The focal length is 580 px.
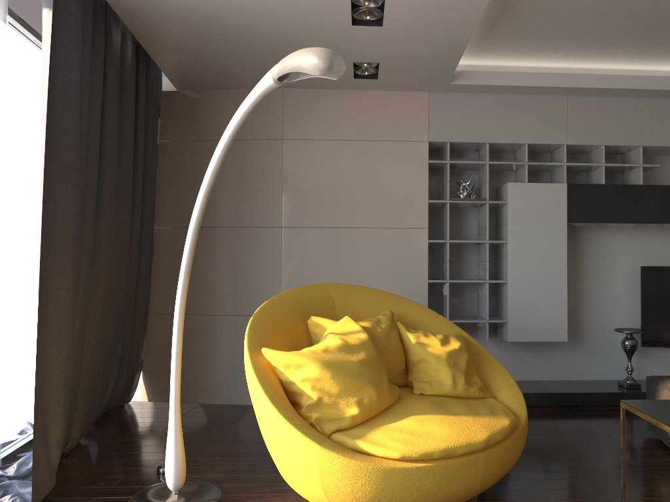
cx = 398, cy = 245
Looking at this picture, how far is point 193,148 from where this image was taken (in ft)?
15.1

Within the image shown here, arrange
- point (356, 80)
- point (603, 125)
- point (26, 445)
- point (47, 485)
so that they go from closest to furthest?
point (47, 485)
point (26, 445)
point (356, 80)
point (603, 125)

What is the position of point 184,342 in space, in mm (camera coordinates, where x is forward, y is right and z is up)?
(4568, -1695, -775)

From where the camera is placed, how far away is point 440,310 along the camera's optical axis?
494cm

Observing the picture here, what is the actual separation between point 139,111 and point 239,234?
115 centimetres

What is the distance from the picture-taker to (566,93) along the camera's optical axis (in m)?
4.66

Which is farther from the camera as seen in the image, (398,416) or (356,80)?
(356,80)

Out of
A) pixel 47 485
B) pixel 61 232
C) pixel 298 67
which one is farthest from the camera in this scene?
pixel 61 232

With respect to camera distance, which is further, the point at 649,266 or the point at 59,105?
the point at 649,266

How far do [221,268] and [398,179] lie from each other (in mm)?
1573

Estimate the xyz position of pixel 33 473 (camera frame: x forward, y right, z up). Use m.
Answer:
(2.55, -1.62, -1.01)

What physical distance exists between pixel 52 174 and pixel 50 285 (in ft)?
1.78

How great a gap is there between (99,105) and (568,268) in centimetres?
378

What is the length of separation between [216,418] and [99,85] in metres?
2.34

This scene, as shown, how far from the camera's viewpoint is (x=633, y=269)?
16.7ft

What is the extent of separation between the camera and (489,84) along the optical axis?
4.44 m

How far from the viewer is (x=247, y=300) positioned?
4526 millimetres

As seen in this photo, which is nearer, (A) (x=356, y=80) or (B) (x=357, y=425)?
(B) (x=357, y=425)

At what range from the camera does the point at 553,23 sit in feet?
12.3

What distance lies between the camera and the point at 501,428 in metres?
2.60

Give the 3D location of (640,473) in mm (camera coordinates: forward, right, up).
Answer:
(3078, 1292, -1222)

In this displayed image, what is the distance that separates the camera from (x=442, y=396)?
9.46 feet

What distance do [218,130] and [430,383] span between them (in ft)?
9.31
